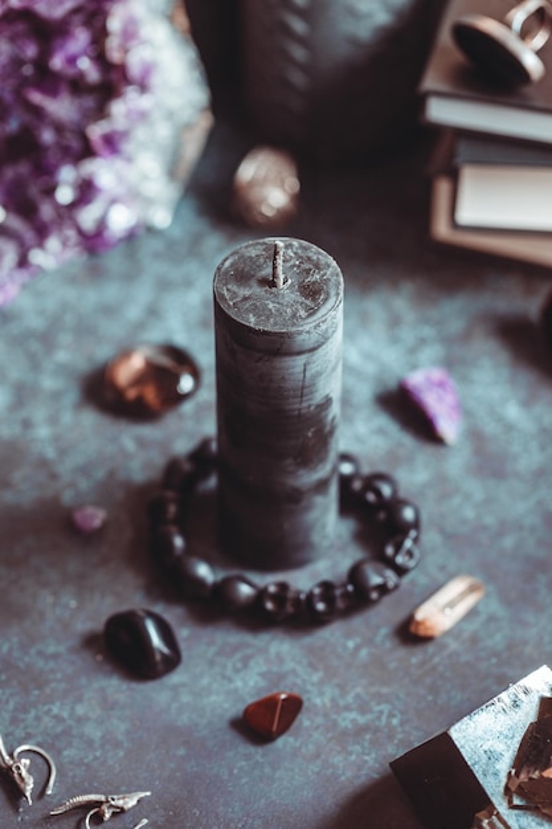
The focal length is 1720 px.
**Question:** Tell me how far into the scene the amber tumbled stone at (150, 379) sits, measured from the camera. Answer in millimeters. Tell me briefly.
**Answer:** Close to 554 millimetres.

**Question:** Could you tell me how far apart the black pillar candle at (277, 400) and the black tumbled stone at (142, 642) really are? Answer in millimeters. Tell me briefly.
**Answer:** About 81 millimetres.

**Question:** How far into the scene is the black beaded bracelet at (282, 595), counting from the camera? Answer in millimeters. Tell me briefly.
**Answer:** 501 millimetres.

